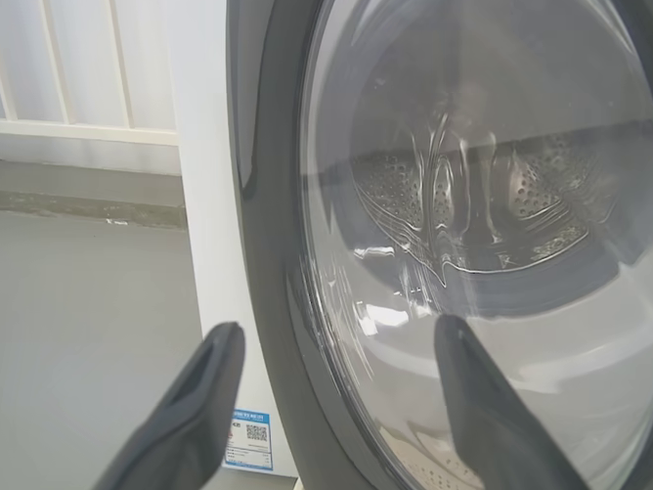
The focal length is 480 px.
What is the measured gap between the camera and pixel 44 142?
1.297 meters

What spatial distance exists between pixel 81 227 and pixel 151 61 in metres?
0.437

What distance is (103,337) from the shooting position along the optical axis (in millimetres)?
852

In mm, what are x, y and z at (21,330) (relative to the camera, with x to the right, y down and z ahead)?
(-534, 151, 865)

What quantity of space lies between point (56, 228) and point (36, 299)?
0.317m

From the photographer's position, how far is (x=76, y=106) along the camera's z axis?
1.220 m

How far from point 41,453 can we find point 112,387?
131 mm

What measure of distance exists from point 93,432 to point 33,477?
0.085 metres

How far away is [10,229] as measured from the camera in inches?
46.83

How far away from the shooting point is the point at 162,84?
1.170m

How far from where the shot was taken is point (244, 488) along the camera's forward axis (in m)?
0.613

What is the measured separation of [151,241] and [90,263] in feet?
0.479

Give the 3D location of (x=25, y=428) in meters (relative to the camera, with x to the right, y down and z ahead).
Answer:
(-0.418, 0.257, 0.681)

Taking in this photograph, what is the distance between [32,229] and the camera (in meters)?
1.193

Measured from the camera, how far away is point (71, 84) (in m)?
1.195

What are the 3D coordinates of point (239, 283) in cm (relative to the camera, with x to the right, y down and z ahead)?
(-8.5, 3.9, 48.2)

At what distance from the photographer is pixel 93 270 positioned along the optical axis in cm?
104.2

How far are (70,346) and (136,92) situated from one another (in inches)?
25.59
